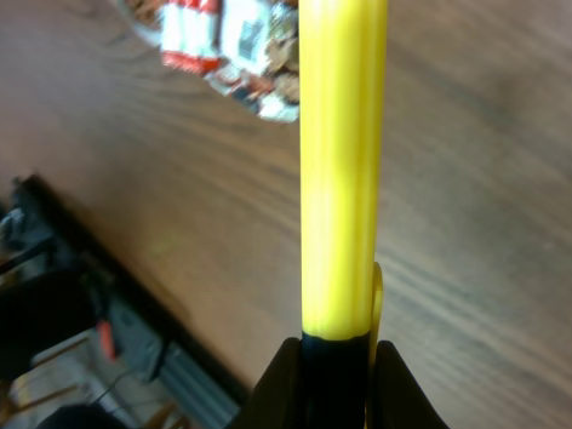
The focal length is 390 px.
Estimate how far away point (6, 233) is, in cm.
41.6
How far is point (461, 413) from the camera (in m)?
0.244
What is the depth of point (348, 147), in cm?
6.3
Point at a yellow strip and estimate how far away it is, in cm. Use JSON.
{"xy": [341, 23], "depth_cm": 5.8}
